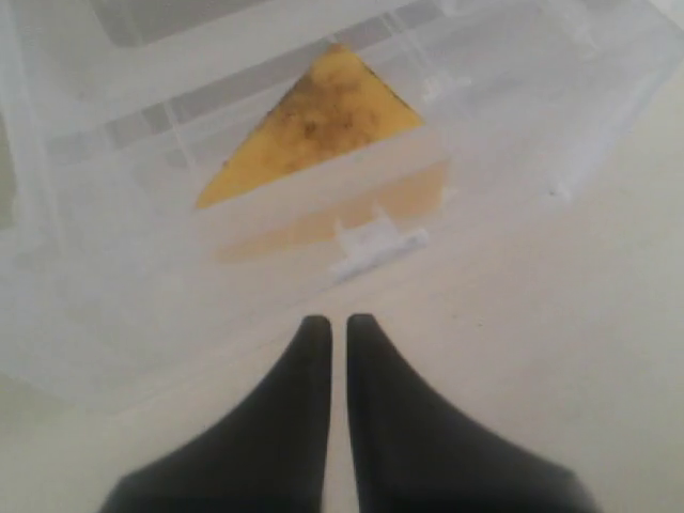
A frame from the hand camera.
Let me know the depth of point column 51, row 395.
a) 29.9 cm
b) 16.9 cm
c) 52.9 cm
a
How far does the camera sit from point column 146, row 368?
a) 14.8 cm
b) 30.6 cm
b
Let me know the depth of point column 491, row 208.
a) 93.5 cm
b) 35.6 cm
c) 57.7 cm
b
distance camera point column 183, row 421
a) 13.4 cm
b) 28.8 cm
b
